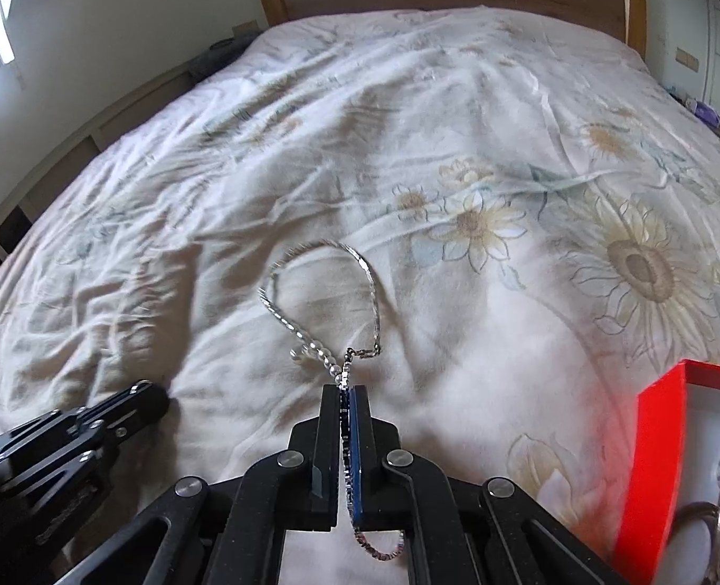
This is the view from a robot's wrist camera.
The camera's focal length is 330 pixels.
| nearer to lens (the point at (x=179, y=419) / the point at (x=307, y=234)) | point at (x=179, y=419) |
| farther from lens, the point at (x=304, y=232) or the point at (x=109, y=210) | point at (x=109, y=210) |
| range the point at (x=549, y=227) to the point at (x=304, y=232) (mm) | 148 |
| measured distance the point at (x=189, y=227) to the point at (x=568, y=129) (mm) | 366 |
